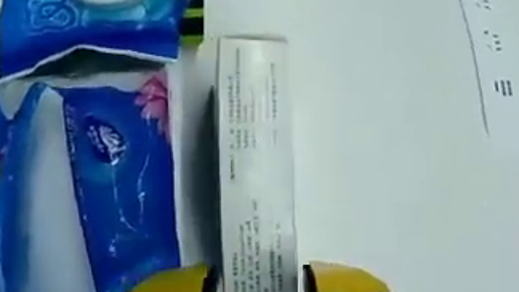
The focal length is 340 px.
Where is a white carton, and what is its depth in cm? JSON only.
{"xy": [266, 210], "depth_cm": 12.4}
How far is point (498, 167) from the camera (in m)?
0.218
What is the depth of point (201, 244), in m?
0.167
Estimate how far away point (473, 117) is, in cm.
22.0
